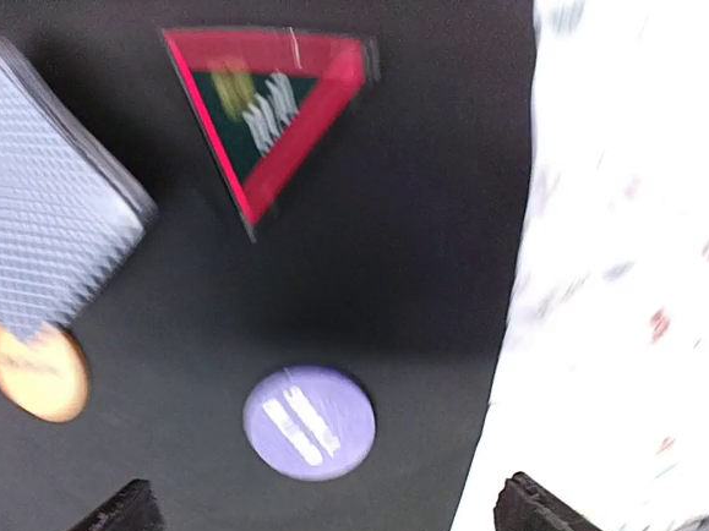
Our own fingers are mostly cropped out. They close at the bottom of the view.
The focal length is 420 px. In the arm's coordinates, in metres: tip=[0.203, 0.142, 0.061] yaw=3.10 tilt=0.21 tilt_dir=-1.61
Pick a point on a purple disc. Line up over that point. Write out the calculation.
Purple disc: at (309, 416)
Where the gripper would land: (327, 403)
Offset right in the picture ~ -0.006 m
Offset up in the picture ~ -0.005 m
Picture right, in the arm's axes = (cos(yaw), sin(yaw)) = (cos(3.10), sin(3.10)) = (-0.999, 0.042)
Picture up, in the arm's axes = (-sin(yaw), cos(yaw)) = (-0.042, -0.999)
Move = offset right * picture right + offset up * picture up = -0.006 * (-0.999, 0.042) + (-0.005) * (-0.042, -0.999) = (0.006, 0.005) m
Target = tip + move = (0.203, 0.142) + (0.006, 0.005) = (0.209, 0.147) m
Length of the move = sqrt(0.006**2 + 0.005**2) = 0.008 m
Lined up already (within 0.02 m)? 0.008 < 0.02, so yes
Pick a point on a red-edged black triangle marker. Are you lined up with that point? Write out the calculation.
Red-edged black triangle marker: at (267, 88)
Where the gripper would land: (327, 403)
Offset right in the picture ~ -0.015 m
Offset up in the picture ~ 0.107 m
Picture right, in the arm's axes = (cos(yaw), sin(yaw)) = (cos(3.10), sin(3.10)) = (-0.999, 0.042)
Picture up, in the arm's axes = (-sin(yaw), cos(yaw)) = (-0.042, -0.999)
Move = offset right * picture right + offset up * picture up = -0.015 * (-0.999, 0.042) + 0.107 * (-0.042, -0.999) = (0.010, -0.108) m
Target = tip + move = (0.203, 0.142) + (0.010, -0.108) = (0.213, 0.034) m
Length of the move = sqrt(0.010**2 + (-0.108)**2) = 0.108 m
Lined up (within 0.02 m)? 0.108 >= 0.02, so no
